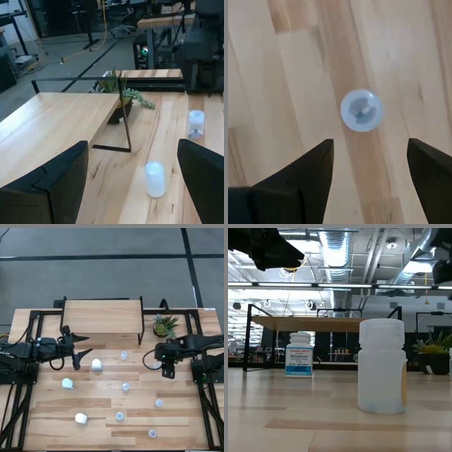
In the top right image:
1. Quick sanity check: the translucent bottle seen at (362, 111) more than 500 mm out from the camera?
no
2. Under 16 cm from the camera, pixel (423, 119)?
no
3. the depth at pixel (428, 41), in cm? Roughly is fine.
20 cm
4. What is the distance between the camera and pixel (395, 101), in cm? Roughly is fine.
21 cm
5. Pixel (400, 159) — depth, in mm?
212 mm
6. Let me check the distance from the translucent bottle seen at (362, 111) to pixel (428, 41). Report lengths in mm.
98 mm
